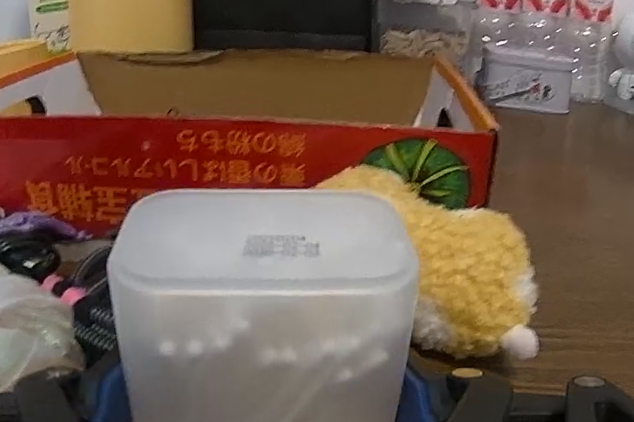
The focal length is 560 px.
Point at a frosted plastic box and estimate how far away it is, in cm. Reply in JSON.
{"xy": [264, 310], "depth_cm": 9.2}
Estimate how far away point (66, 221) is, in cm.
29.7
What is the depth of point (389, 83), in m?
0.449
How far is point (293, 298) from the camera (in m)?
0.091
